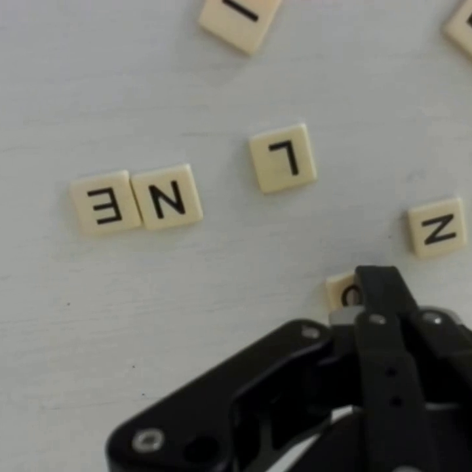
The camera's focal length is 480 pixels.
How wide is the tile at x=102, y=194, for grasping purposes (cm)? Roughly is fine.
Approximately 2 cm.
